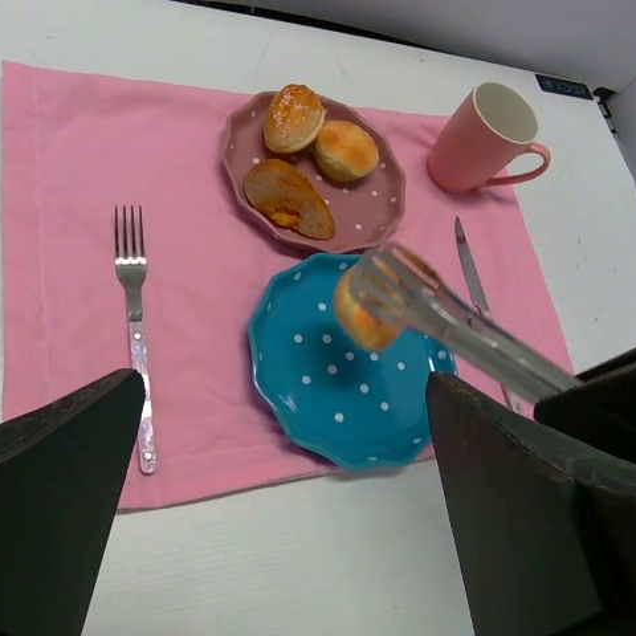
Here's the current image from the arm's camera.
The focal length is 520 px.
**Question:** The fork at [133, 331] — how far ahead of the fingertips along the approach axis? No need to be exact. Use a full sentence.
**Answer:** Moving straight along its axis, the tool tip reaches the level of the fork at [133, 331] after 7 inches.

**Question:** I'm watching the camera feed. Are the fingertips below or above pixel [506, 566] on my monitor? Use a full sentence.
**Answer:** The fingertips appear above pixel [506, 566] in the photo.

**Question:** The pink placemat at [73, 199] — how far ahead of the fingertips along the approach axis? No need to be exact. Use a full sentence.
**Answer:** Moving straight along its axis, the tool tip reaches the level of the pink placemat at [73, 199] after 11 inches.

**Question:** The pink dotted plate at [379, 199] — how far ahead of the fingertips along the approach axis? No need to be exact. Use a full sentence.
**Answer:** Moving straight along its axis, the tool tip reaches the level of the pink dotted plate at [379, 199] after 14 inches.

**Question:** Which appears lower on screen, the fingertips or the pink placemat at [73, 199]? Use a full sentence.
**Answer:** The fingertips are lower in the photo.

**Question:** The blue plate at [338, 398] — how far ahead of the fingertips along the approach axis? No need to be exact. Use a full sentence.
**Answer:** Moving straight along its axis, the tool tip reaches the level of the blue plate at [338, 398] after 6 inches.

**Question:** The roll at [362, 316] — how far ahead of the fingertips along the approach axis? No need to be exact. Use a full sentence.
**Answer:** Moving straight along its axis, the tool tip reaches the level of the roll at [362, 316] after 6 inches.

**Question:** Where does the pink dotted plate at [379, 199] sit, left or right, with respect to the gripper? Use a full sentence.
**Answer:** From the hand's current position, the pink dotted plate at [379, 199] is to the right.

